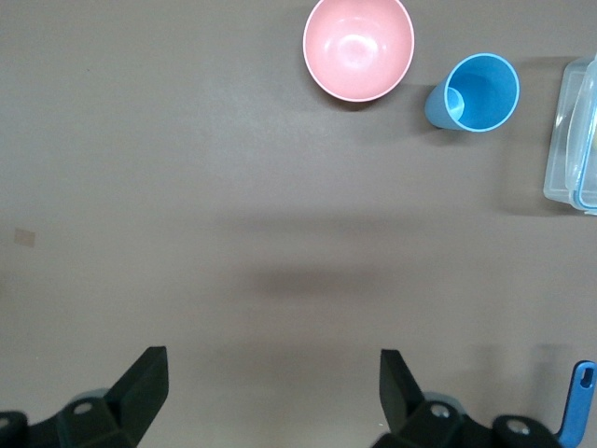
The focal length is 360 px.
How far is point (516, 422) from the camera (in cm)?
9.7
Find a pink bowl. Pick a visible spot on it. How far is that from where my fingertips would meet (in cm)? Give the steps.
Where the fingertips would meet: at (277, 356), depth ≈ 16.4 cm
Pink bowl: at (357, 41), depth ≈ 46.8 cm
Forward = object depth − fingertip depth = 46.8 − 16.4 = 30.4 cm
Right of the fingertips ≈ 8.5 cm
Down from the fingertips ≈ -30.0 cm
Distance = √(forward² + right² + down²) = √(30.4² + 8.5² + (-30.0)²) = 43.5 cm
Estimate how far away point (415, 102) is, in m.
0.50
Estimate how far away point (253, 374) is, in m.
0.57
